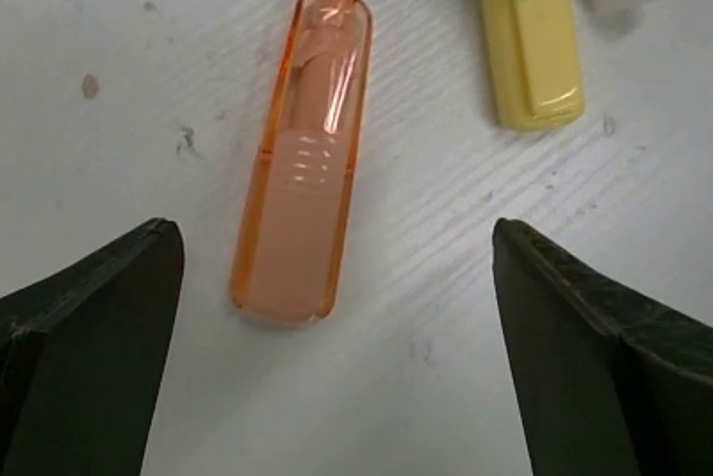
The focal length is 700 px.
Question: Sideways adjustment for the yellow highlighter pen at (523, 4)? Tell me briefly. Answer 'NOT_FOUND' if you can't see it.
Answer: It's 4.7 cm to the right.

